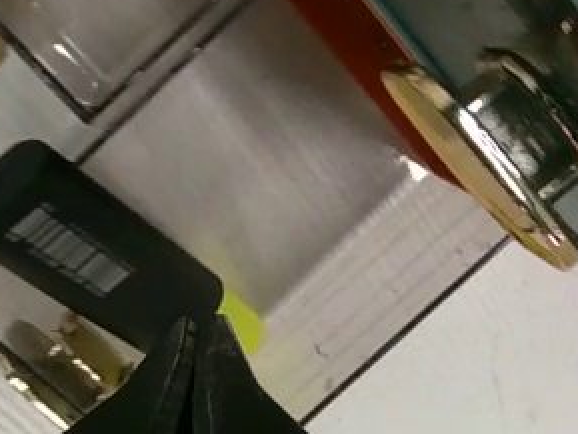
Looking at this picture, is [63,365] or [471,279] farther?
[471,279]

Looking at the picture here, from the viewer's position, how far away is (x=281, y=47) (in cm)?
22.2

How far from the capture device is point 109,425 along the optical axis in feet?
0.298

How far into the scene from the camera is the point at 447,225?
0.244 metres

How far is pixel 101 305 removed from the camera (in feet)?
0.539

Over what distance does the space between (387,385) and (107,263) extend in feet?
0.405

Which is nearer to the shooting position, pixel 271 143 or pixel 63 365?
pixel 63 365

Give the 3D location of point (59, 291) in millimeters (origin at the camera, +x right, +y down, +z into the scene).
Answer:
(-47, 15, 158)

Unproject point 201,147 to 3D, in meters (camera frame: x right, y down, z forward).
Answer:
(-0.025, -0.020, 0.225)

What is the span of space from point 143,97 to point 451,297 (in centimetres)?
11.3

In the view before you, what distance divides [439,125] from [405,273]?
0.134 m

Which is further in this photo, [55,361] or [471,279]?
[471,279]

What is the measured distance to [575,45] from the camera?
0.340 feet

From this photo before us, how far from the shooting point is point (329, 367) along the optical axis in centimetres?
24.8

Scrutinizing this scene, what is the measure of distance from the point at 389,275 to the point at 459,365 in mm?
40

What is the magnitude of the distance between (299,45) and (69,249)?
10.0cm

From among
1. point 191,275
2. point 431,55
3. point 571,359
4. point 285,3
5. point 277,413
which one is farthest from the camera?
point 571,359

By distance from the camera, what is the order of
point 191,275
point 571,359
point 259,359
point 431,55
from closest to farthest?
point 431,55 → point 191,275 → point 259,359 → point 571,359

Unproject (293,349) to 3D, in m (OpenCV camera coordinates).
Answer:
(0.001, 0.041, 0.244)

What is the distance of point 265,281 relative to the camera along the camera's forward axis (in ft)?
0.780

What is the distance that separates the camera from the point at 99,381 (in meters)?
0.186

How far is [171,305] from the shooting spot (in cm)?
17.7

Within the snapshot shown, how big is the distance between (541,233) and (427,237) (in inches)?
5.00
